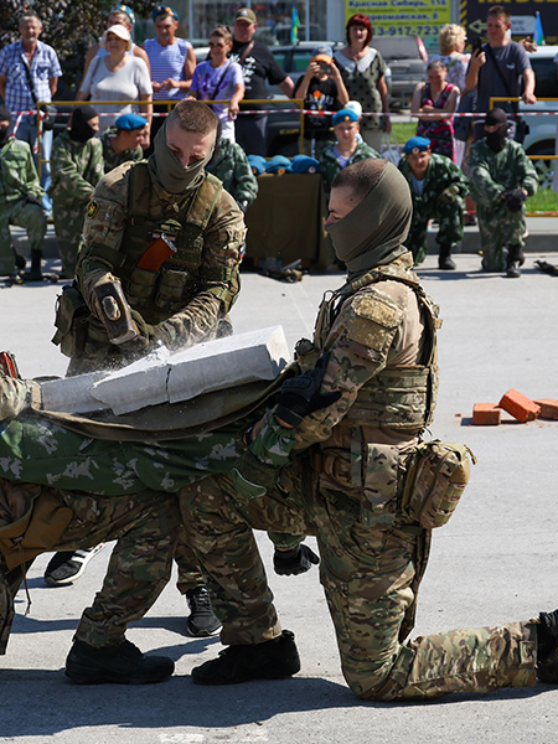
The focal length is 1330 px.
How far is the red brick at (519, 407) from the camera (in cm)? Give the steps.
Opposite edges: (502, 395), (536, 418)
Physical span ≈ 24.5 cm
Span in pixels = √((536 − 502)² + (418 − 395)²) = 41 px
Distance = focal length × physical span / span in pixels = 1330 × 24.5 / 41 = 794.8 cm
